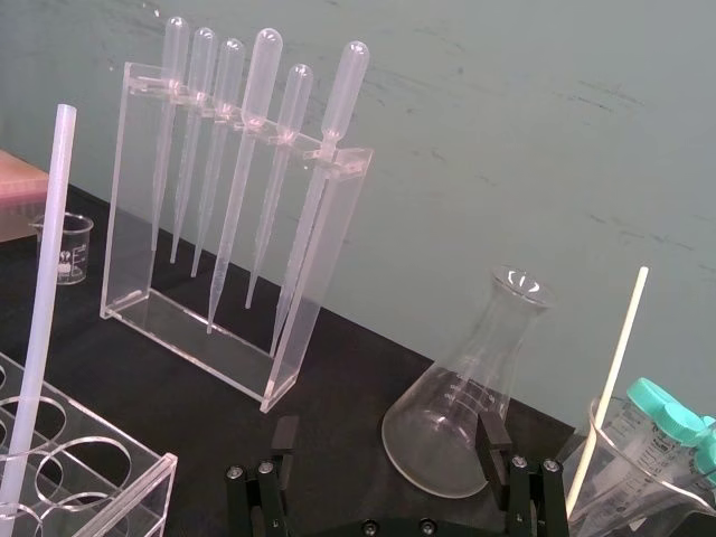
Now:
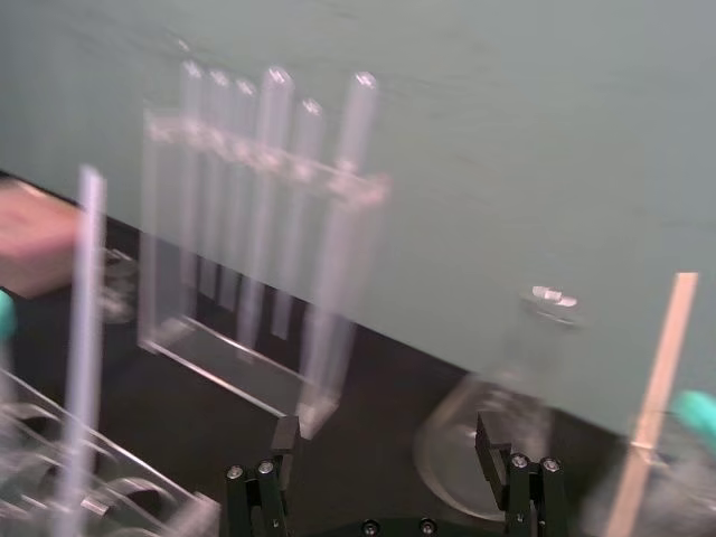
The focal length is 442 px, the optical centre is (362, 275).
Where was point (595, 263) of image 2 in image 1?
[554, 266]
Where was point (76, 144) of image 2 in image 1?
[30, 104]
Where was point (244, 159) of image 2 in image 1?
[225, 116]
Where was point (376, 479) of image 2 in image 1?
[337, 456]
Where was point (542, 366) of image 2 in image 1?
[508, 348]
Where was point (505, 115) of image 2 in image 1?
[480, 116]
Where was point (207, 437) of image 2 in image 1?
[164, 407]
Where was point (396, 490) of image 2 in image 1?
[357, 467]
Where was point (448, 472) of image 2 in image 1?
[408, 451]
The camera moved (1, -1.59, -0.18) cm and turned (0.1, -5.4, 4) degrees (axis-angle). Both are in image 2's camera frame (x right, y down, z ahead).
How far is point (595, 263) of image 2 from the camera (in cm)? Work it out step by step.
Same point in image 1: (554, 266)
Lens distortion: small
Without the rotation = (554, 266) rotated by (-0.1, 5.4, -4) degrees = (605, 251)
Parallax in y = 251 - 263 = -12 px
Pixels from centre = 251 - 275 = -24 px
Depth = (focal length × move down - pixels from centre × move ahead) / parallax = (442 × (-1.59) - (-24) × (-0.18)) / (-12) = (-702.78 - 4.32) / (-12) = -707.1 / (-12) = 58.9 cm
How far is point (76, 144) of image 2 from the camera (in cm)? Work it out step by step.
Same point in image 1: (30, 104)
Lens distortion: small
Without the rotation = (30, 104) rotated by (-0.1, 5.4, -4) degrees = (81, 136)
Parallax in y = 136 - 144 = -8 px, too small to triangulate
Depth ≈ 90.3 cm
